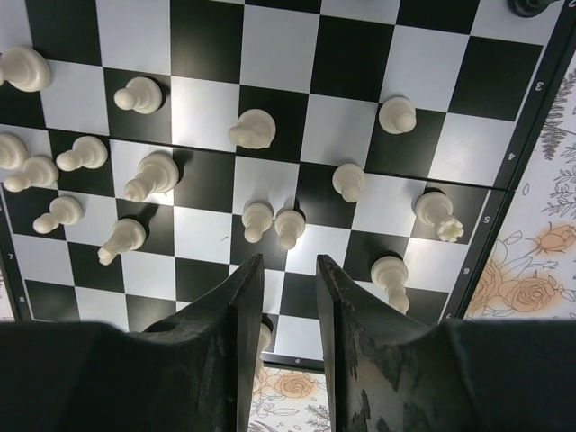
distance from camera to the spot at pixel [294, 150]?
(a) 11.2 centimetres
(b) 17.0 centimetres
(c) 25.8 centimetres
(d) 39.2 centimetres
b

distance from camera to the spot at pixel [134, 327]?
(a) 22.4 centimetres
(b) 35.1 centimetres
(c) 55.1 centimetres
(d) 14.3 centimetres
a

distance from camera to the spot at pixel [261, 410]?
(a) 51.6 centimetres
(b) 27.6 centimetres
b

distance from camera to the spot at pixel [380, 234]?
(a) 5.5 centimetres
(b) 18.6 centimetres
(c) 10.1 centimetres
(d) 34.4 centimetres
b

distance from camera to the spot at pixel [460, 227]?
(a) 15.3 centimetres
(b) 29.6 centimetres
a

distance from camera to the spot at pixel [58, 118]?
(a) 8.0 centimetres
(b) 16.9 centimetres
b

What is the Euclidean distance between the spot at pixel [58, 118] and the spot at pixel [134, 327]?
(a) 6.3 centimetres
(b) 1.5 centimetres
(c) 13.1 centimetres
(d) 3.0 centimetres
c

Find the distance between the spot at pixel [222, 123] and the camera.
(a) 16.6 centimetres
(b) 28.5 centimetres
a

